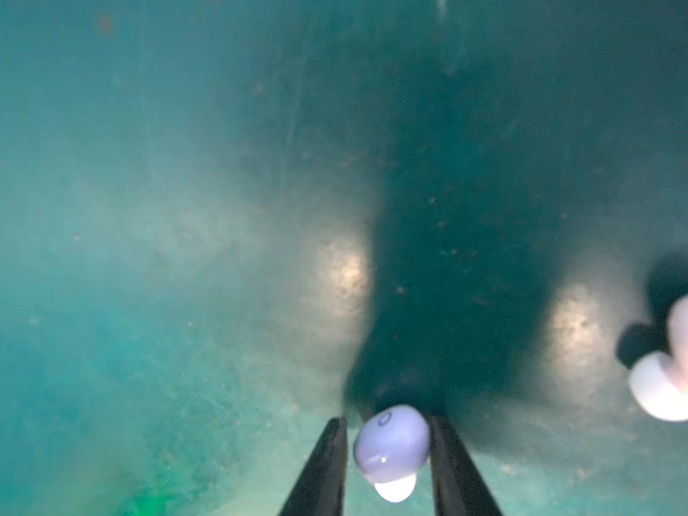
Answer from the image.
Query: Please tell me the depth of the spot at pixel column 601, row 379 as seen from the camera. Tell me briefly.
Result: Maybe 7.4 cm.
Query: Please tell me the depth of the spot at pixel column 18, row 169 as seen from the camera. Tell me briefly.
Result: Maybe 10.4 cm.
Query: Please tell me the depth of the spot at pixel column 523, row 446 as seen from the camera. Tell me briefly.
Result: Maybe 8.8 cm.
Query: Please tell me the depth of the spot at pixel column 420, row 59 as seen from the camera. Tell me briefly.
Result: Maybe 6.1 cm.
